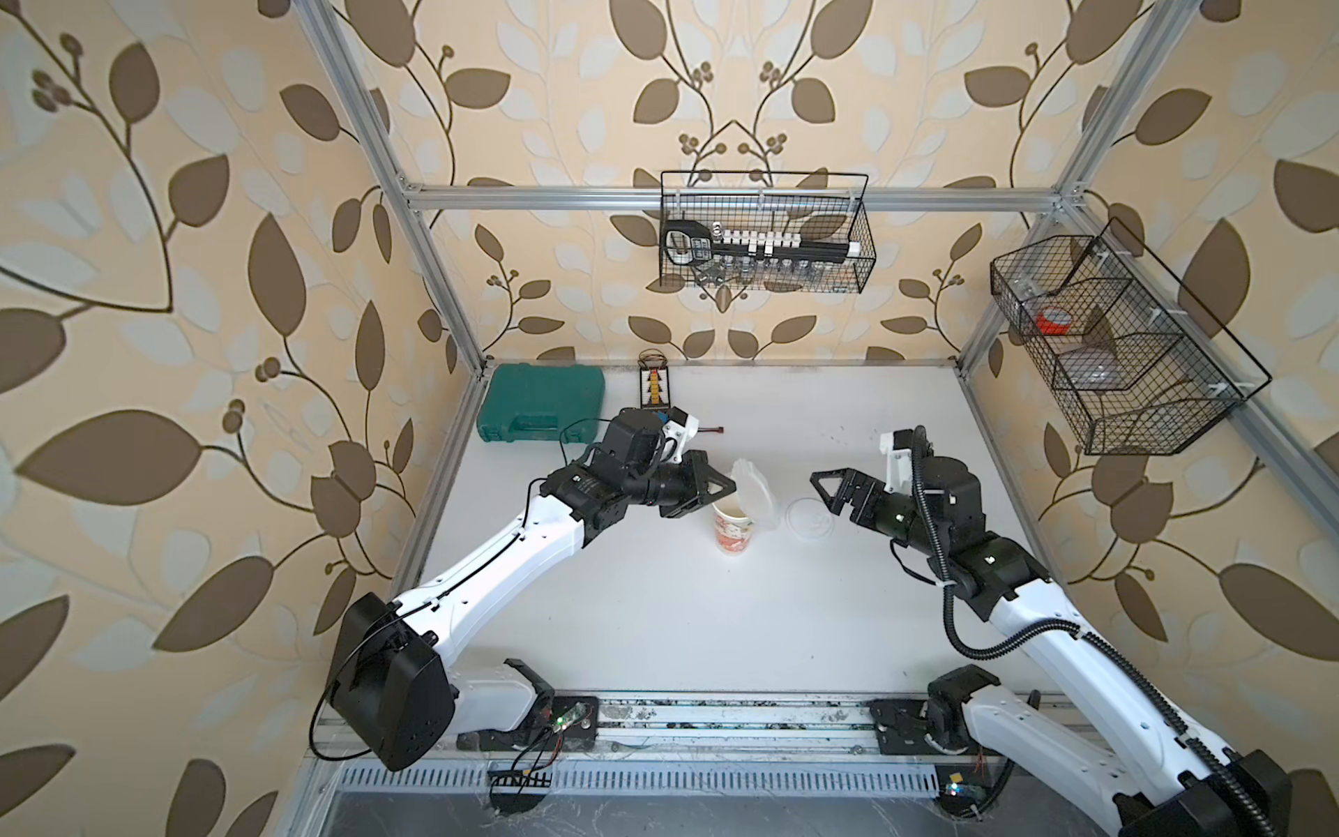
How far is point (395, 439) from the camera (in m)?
0.966
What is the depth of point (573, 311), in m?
1.163
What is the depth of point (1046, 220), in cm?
95.3
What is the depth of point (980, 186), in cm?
93.4
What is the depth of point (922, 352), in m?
1.249
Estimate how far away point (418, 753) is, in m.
0.437
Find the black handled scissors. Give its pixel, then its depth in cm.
(694, 229), 81.7 cm
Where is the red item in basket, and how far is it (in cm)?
(1048, 326), 83.2 cm
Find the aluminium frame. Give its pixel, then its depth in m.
(1307, 462), 0.556 m
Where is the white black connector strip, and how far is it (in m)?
(740, 240), 0.831 m
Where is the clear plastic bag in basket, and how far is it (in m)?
(1087, 365), 0.806 m
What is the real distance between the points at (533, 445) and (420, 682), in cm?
71.4
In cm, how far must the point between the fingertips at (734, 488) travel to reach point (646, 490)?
15.8
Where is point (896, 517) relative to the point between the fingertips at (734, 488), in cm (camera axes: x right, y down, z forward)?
20.1, 2.4, -9.1
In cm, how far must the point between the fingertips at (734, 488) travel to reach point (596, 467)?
22.5
